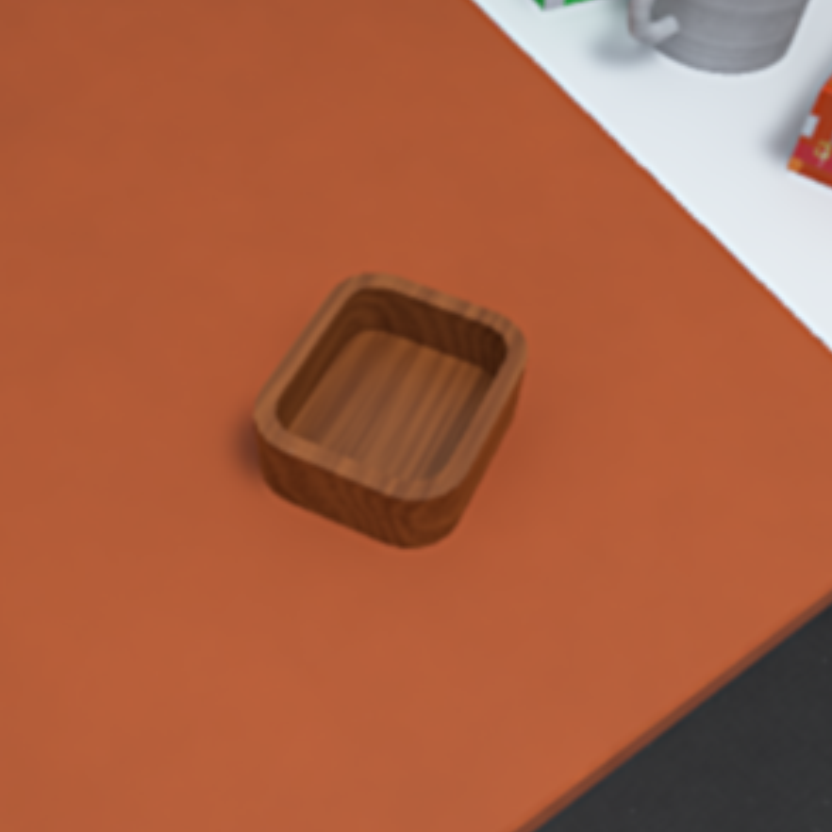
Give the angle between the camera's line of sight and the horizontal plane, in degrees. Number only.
52
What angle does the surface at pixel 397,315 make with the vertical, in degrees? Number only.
0
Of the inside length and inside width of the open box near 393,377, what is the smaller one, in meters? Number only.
0.062
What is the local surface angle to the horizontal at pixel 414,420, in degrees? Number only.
0
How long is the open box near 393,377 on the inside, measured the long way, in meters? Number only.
0.075
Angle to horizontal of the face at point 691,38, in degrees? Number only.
88
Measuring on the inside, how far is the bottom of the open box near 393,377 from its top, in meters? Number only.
0.024
